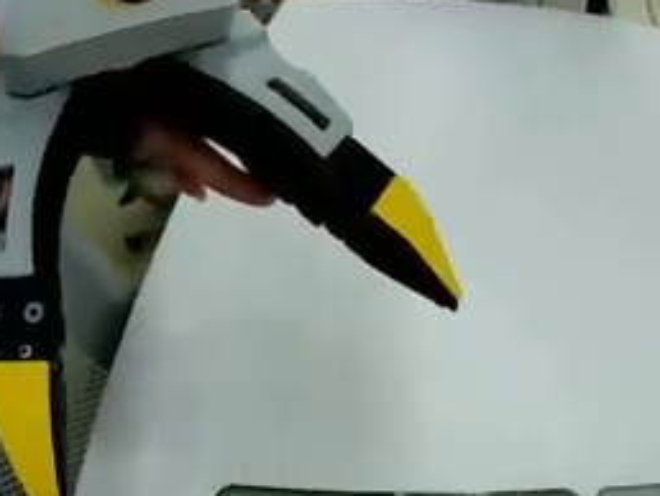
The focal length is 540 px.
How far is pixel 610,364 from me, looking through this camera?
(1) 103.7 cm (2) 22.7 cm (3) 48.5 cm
2
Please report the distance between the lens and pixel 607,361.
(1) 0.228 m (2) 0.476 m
1
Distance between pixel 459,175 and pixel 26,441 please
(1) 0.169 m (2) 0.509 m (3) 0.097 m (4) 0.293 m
4
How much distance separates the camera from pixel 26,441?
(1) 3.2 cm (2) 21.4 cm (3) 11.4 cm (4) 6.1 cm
3
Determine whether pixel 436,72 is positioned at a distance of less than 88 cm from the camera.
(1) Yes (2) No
1
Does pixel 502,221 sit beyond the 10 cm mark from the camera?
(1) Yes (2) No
1
